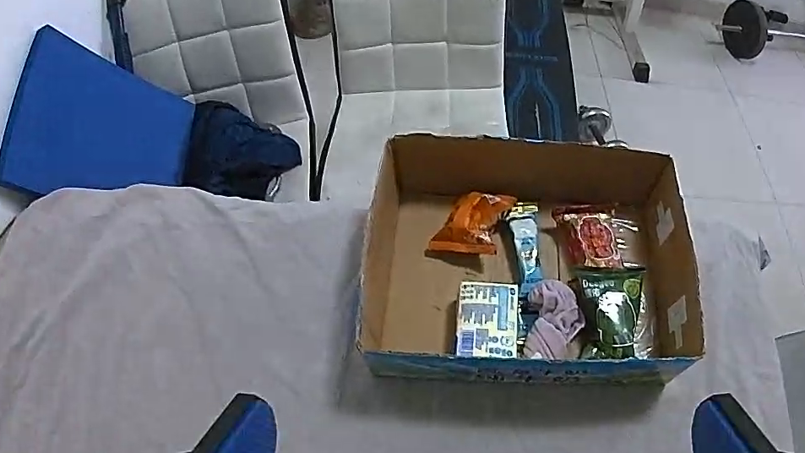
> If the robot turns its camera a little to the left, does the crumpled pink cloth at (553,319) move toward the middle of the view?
No
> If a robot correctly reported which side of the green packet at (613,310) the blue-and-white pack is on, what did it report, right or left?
Left
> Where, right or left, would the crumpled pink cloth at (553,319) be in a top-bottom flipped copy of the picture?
Right
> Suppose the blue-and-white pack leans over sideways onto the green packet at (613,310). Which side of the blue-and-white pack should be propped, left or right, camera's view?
Right
